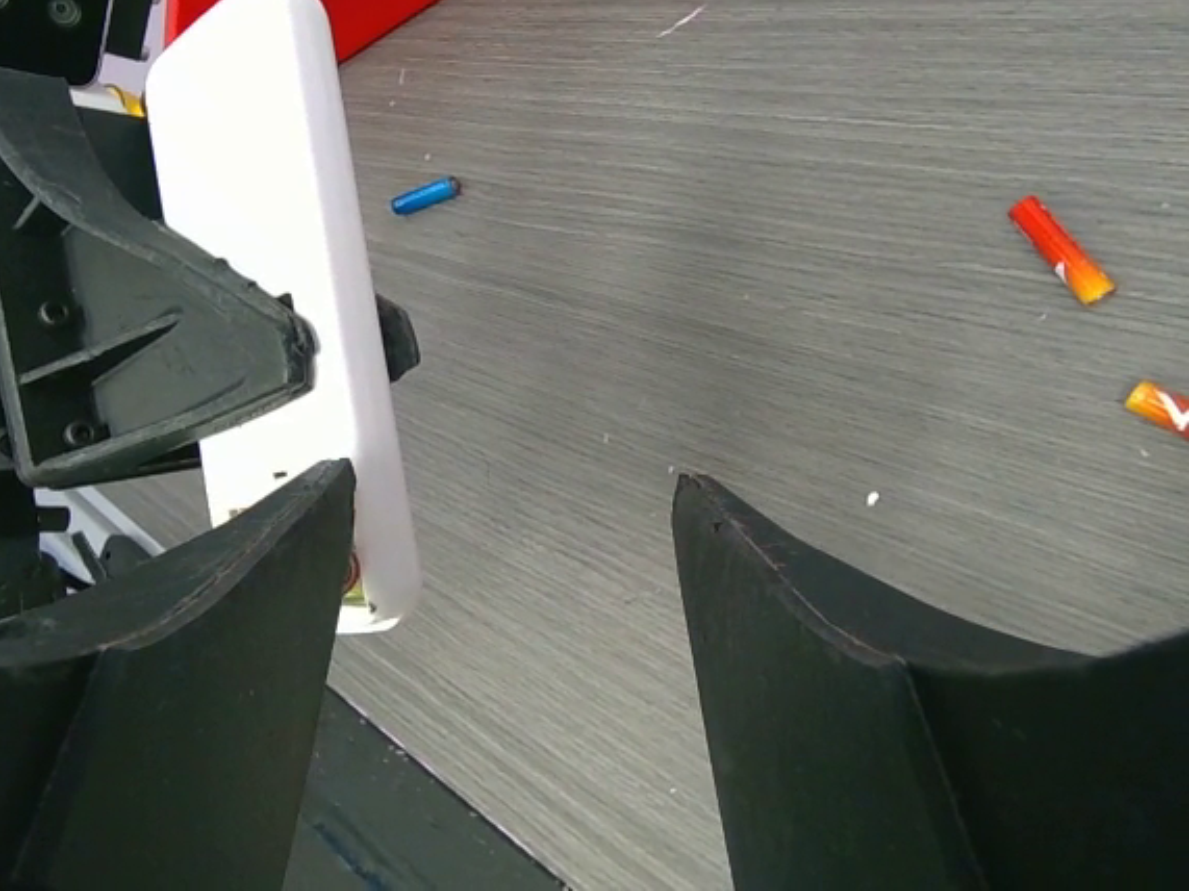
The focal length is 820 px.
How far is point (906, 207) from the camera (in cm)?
30.7
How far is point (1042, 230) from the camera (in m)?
0.271
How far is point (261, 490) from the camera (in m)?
0.169
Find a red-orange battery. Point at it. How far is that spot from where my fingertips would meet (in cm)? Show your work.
Where the fingertips would meet: at (510, 489), depth: about 14.9 cm
Red-orange battery: at (1075, 267), depth: about 26.2 cm
Forward = object depth - fingertip depth = 26.2 - 14.9 = 11.3 cm
Right of the fingertips: about 18.2 cm
Down from the fingertips: about -5.8 cm
Total distance = sqrt(forward^2 + right^2 + down^2) = sqrt(11.3^2 + 18.2^2 + (-5.8)^2) = 22.2 cm
